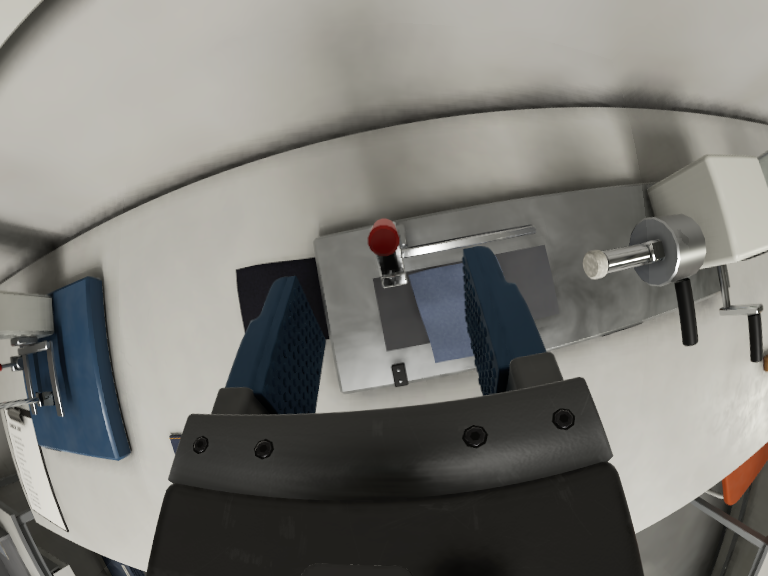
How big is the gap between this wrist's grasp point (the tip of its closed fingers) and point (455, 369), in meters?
0.246

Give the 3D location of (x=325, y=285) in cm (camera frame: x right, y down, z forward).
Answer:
(-6.5, -0.3, 36.9)

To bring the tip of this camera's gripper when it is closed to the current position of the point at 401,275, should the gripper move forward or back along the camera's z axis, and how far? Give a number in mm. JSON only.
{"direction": "forward", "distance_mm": 80}

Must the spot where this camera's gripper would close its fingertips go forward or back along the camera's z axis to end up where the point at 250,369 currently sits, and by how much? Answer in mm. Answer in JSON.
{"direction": "back", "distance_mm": 42}

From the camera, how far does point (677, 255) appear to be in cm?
18.1

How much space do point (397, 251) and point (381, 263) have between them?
0.012 metres

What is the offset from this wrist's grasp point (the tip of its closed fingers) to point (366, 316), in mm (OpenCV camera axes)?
(-20, 26, 231)

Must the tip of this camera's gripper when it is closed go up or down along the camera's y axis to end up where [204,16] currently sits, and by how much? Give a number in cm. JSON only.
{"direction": "up", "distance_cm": 23.1}

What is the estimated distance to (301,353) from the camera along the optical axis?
11.6 cm

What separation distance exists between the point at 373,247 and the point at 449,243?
155 mm

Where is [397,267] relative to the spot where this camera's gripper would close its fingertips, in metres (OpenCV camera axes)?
(0.007, -0.017, 0.079)

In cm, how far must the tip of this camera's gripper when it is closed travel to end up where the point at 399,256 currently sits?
8.1

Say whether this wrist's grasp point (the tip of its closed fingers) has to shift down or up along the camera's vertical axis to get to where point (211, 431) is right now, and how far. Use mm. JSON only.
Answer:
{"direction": "down", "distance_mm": 29}

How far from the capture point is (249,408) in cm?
8.0

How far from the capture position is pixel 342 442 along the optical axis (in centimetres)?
6.2

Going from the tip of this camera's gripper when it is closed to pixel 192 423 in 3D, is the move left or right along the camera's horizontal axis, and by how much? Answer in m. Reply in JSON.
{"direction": "left", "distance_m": 0.049}

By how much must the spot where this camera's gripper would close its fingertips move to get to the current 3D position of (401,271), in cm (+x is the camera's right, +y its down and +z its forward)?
(1.0, -1.5, 7.9)

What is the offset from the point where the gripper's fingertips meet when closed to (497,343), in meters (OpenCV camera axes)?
(0.028, 0.009, -0.050)

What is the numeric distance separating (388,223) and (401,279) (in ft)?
0.163

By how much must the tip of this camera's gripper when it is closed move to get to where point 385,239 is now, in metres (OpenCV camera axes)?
(0.000, -0.027, 0.024)
